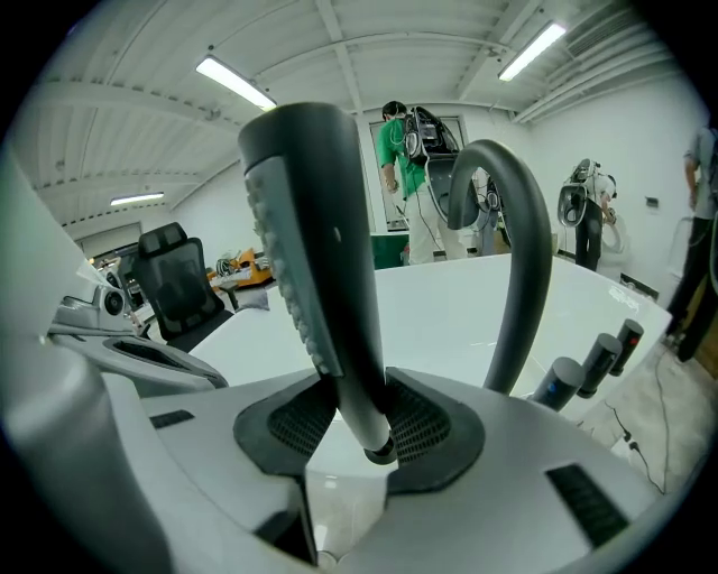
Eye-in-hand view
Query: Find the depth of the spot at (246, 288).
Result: 317 centimetres.
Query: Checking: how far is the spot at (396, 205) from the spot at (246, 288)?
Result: 344 centimetres.
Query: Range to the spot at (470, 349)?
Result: 75 centimetres.
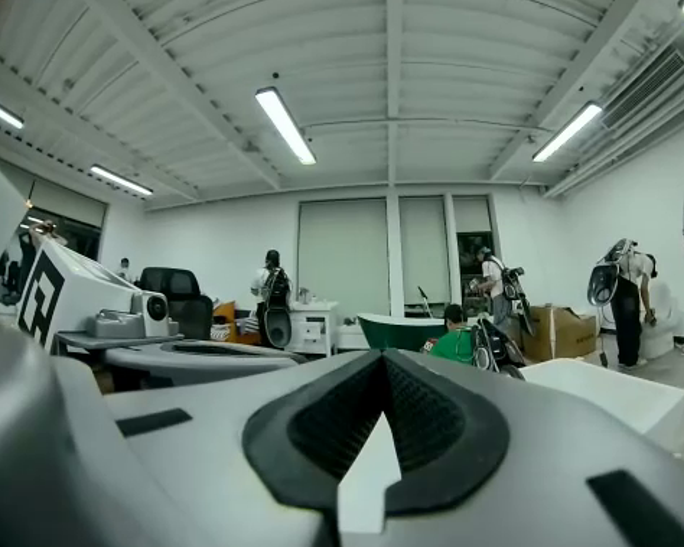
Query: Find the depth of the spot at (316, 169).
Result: 333 centimetres.
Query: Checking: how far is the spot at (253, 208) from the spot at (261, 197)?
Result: 27 centimetres.
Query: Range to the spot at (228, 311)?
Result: 367 centimetres.
